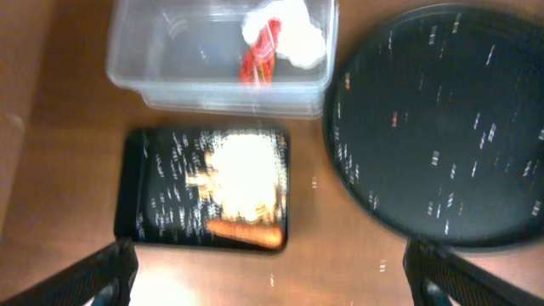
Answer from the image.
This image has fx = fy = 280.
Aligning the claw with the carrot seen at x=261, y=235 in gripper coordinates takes 16 mm left and 208 mm down.
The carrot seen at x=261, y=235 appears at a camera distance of 398 mm.
